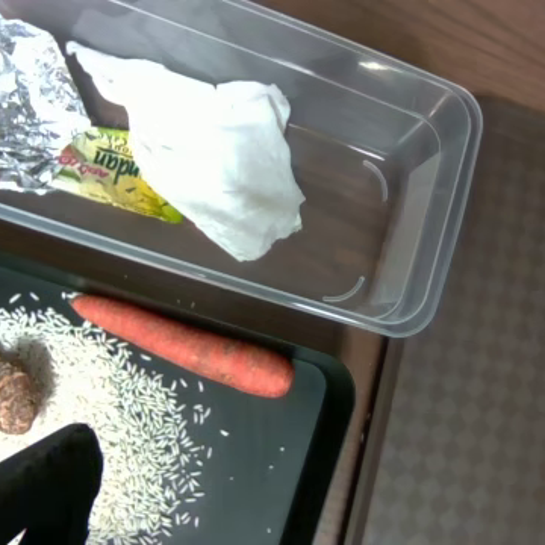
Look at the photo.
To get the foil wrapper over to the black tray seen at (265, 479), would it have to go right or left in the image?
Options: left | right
right
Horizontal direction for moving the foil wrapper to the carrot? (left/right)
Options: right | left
right
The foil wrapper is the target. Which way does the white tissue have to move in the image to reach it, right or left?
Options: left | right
left
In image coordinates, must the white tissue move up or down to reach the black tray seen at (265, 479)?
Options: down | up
down
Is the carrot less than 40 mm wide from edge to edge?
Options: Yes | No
Yes
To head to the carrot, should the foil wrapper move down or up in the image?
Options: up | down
down
